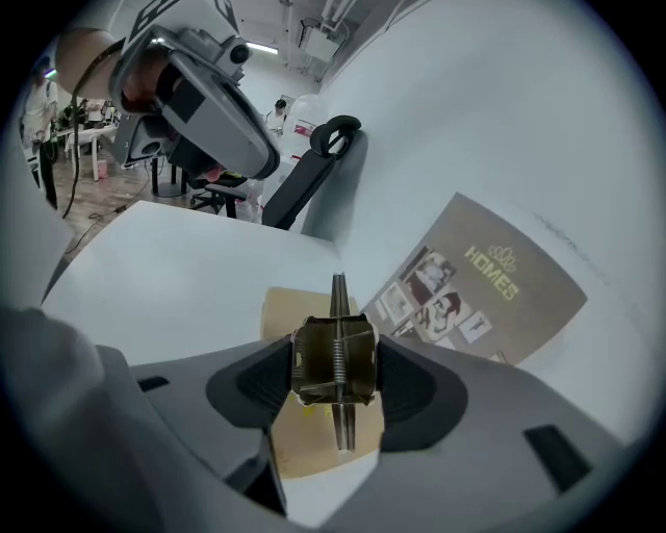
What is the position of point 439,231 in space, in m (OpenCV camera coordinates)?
(0.131, -0.038, 0.172)

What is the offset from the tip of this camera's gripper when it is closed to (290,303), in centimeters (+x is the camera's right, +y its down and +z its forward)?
(-5.6, 0.7, 11.5)

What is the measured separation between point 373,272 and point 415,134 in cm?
31.7

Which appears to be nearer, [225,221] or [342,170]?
[225,221]

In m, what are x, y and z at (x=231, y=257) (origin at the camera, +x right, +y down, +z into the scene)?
(-0.219, -0.010, 0.301)

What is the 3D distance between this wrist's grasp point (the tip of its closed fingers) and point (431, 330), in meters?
0.135

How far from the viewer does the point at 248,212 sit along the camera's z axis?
3.887ft

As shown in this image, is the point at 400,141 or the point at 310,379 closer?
the point at 310,379

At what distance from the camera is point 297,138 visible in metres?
0.946

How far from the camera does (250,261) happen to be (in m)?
0.317

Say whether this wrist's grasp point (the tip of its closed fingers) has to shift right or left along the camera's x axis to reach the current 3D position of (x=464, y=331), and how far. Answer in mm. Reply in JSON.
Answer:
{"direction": "right", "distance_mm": 140}

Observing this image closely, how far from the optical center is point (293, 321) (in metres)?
0.205

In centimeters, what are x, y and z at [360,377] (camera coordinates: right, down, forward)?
(1.6, 7.1, 8.3)

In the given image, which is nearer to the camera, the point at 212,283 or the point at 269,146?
the point at 269,146

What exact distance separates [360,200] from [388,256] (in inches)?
8.08

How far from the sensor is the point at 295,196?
485 millimetres

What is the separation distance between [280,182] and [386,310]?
118.8cm

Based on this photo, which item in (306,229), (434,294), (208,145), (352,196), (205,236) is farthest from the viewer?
(306,229)

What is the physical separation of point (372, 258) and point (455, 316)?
0.214m

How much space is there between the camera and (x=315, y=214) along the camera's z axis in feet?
2.462

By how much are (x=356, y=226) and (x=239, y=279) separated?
307 mm

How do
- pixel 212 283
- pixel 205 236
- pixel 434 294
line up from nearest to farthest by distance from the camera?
pixel 434 294 → pixel 212 283 → pixel 205 236

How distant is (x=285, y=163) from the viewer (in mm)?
1007

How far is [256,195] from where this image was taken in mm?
1316

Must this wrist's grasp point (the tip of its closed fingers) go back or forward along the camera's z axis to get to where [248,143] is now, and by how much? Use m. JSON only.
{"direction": "back", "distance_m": 0.037}

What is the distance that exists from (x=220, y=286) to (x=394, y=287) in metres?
0.302

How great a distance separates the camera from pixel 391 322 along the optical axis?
0.216 meters
